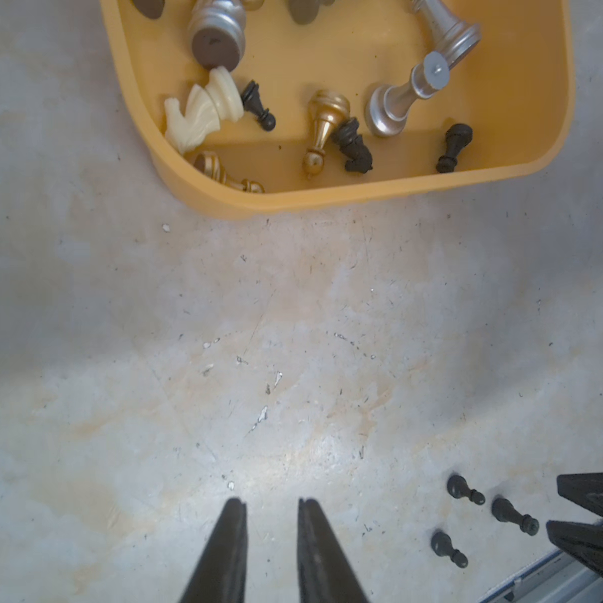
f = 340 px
- forward reach from fingertips to the black pawn at (x=248, y=97): 15.1 cm
- offset from gripper axis to the black pawn at (x=248, y=97): 0.5 cm to the left, 10.4 cm up
